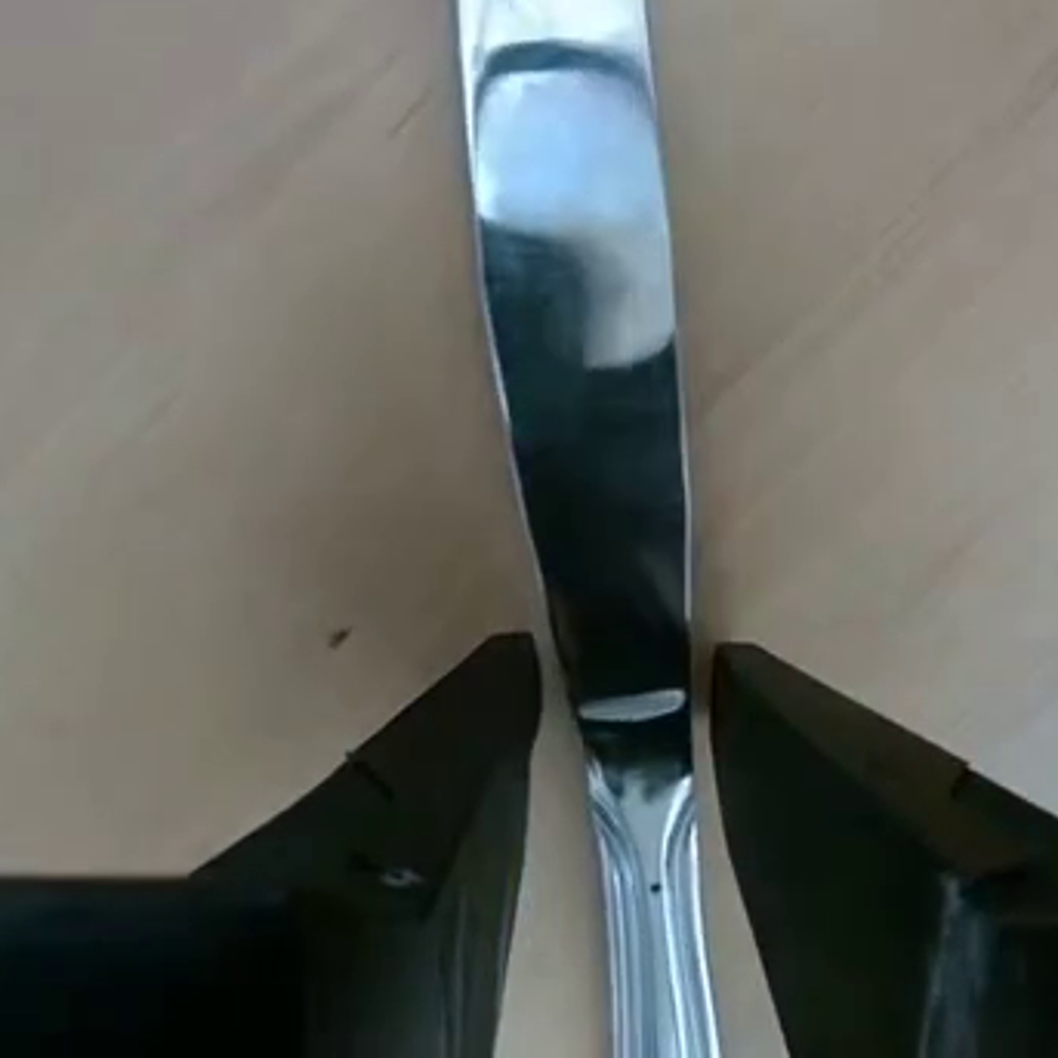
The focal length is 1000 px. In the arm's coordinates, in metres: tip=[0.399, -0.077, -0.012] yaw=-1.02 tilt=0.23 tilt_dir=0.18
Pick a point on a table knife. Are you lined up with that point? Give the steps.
Table knife: at (584, 350)
Going straight down, the gripper lands at: (585, 687)
Offset right in the picture ≈ -0.004 m
Offset up in the picture ≈ 0.036 m
Picture right, in the arm's axes = (cos(yaw), sin(yaw)) = (cos(-1.02), sin(-1.02)) = (0.523, -0.852)
Picture up, in the arm's axes = (-sin(yaw), cos(yaw)) = (0.852, 0.523)
Move = offset right × picture right + offset up × picture up = -0.004 × (0.523, -0.852) + 0.036 × (0.852, 0.523) = (0.029, 0.022) m
New position = tip + move = (0.399, -0.077) + (0.029, 0.022) = (0.428, -0.055) m
Distance to move = √(0.029² + 0.022²) = 0.036 m
Lined up (within 0.02 m)? 0.036 ≥ 0.02, so no
